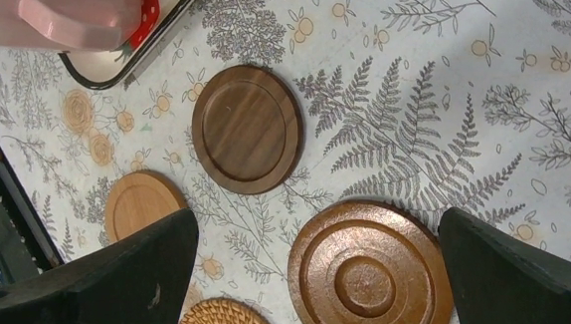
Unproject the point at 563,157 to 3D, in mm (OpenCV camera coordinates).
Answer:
(149, -3, 218)

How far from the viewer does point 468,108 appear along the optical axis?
0.238 meters

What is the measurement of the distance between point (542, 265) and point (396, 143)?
177mm

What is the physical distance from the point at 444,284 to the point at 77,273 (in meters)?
0.212

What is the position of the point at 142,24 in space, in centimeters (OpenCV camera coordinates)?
(-10.8, -10.4, 33.7)

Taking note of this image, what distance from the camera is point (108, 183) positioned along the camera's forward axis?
38.4cm

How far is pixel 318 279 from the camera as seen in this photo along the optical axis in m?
0.287

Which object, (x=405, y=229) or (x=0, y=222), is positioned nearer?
(x=405, y=229)

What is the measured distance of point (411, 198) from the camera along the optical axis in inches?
10.23

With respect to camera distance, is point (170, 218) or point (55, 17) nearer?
point (170, 218)

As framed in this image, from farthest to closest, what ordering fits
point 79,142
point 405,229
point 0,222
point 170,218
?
point 0,222, point 79,142, point 405,229, point 170,218

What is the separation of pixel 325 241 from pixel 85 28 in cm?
18.8

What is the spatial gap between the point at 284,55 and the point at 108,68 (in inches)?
5.94

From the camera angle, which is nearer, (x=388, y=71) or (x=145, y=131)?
(x=388, y=71)

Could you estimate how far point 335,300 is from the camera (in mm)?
284

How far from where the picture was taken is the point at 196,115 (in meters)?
0.322

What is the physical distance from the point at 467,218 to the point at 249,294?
23.5 centimetres

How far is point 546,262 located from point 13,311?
100 millimetres

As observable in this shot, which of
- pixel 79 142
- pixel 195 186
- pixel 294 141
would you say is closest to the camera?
pixel 294 141

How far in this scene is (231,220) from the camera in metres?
0.327

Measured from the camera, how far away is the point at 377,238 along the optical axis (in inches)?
10.40

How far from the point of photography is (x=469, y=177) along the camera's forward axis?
0.242m

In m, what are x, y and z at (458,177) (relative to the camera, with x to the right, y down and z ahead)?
(0.102, 0.009, 0.245)
